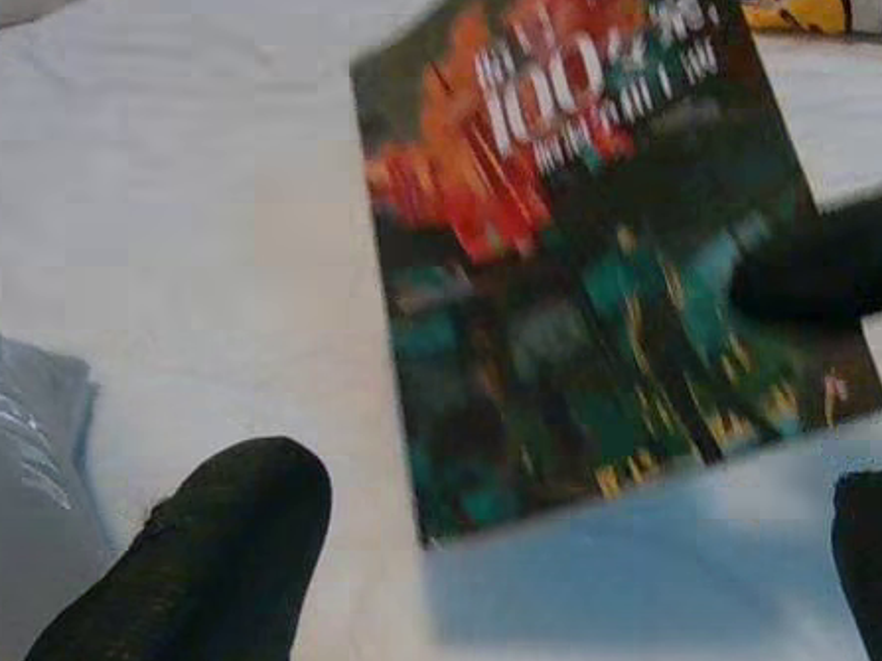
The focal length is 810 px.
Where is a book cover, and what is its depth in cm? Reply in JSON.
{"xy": [579, 152], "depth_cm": 24.6}
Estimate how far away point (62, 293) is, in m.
0.505
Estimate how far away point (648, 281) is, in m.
0.229
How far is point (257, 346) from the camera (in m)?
0.445
